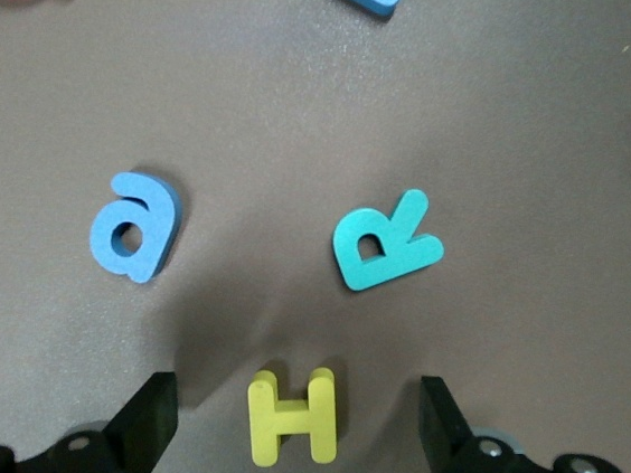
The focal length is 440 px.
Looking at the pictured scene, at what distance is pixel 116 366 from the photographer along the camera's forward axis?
15.1 cm

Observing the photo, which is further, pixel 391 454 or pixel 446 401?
pixel 391 454

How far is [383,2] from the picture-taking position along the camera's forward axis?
0.131 metres

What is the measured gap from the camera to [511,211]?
14.5 centimetres

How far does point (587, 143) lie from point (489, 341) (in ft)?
0.247

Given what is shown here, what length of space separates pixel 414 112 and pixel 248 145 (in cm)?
5.5

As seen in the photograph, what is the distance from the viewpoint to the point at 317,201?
0.474ft

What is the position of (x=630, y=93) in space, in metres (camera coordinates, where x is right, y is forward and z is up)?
(0.105, 0.141, 0.048)

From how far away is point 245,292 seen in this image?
148 millimetres

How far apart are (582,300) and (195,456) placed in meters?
0.148

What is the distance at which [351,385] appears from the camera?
153 mm

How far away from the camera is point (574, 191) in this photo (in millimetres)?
144

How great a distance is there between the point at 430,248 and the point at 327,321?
4.3 cm

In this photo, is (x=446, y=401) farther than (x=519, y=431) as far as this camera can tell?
No

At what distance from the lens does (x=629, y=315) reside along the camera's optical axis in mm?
150

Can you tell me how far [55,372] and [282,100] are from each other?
122 mm

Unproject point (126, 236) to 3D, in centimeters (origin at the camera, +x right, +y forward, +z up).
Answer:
(-6.3, 14.6, 0.0)

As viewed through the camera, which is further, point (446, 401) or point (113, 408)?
point (113, 408)

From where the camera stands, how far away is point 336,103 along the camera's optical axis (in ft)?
0.461

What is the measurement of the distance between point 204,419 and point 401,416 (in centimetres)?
7.0

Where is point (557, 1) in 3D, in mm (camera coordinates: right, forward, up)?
(78, 137, 76)
